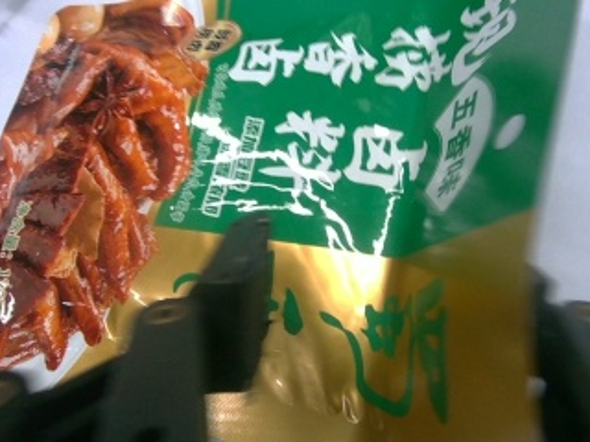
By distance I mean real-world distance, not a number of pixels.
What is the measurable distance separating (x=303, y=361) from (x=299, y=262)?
2.8 cm

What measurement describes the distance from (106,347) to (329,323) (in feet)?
0.24

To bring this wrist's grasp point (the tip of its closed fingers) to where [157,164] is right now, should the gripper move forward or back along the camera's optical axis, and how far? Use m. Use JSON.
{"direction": "forward", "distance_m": 0.031}

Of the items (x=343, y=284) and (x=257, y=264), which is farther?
(x=343, y=284)

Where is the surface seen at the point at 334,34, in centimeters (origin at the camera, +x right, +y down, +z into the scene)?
(1.4, -6.6, 14.1)

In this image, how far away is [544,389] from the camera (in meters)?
0.06

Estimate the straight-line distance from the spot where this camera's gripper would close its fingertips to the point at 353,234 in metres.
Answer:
0.004

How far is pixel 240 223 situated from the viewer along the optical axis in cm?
12.2

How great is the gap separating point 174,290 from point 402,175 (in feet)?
0.26

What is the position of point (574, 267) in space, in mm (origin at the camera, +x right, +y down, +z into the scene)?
(76, 13, 105)

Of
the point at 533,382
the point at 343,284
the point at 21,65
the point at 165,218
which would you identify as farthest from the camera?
the point at 21,65

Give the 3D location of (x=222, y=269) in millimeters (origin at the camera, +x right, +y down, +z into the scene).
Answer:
(-14, 10, 79)

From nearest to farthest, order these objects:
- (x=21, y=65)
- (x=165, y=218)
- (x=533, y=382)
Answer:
1. (x=533, y=382)
2. (x=165, y=218)
3. (x=21, y=65)

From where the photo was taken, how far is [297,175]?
125mm

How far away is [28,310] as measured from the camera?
144mm

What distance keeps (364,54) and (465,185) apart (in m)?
0.06

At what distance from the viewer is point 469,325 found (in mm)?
92

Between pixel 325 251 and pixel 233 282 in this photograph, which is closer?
pixel 233 282

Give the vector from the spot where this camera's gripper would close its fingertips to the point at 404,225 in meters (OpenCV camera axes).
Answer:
(0.016, -0.005, 0.000)

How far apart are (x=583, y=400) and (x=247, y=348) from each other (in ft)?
0.18

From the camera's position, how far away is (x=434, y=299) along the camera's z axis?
0.10m

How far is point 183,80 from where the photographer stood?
15.3 cm

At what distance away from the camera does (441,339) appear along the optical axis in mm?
97

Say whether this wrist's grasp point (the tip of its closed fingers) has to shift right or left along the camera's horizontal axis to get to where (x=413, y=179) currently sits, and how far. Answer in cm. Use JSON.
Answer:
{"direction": "right", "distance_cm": 1.9}

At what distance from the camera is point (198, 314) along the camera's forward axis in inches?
2.89

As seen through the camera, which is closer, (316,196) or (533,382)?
(533,382)

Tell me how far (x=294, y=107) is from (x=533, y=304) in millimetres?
95
